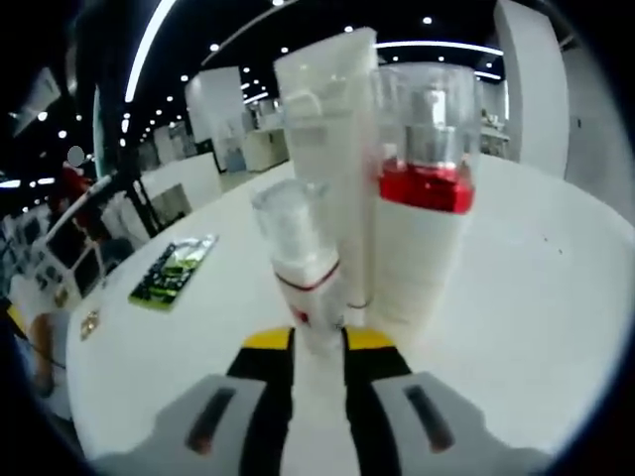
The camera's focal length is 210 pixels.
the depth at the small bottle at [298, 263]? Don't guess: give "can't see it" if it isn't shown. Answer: 89 millimeters
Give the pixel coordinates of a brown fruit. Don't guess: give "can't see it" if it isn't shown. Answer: can't see it
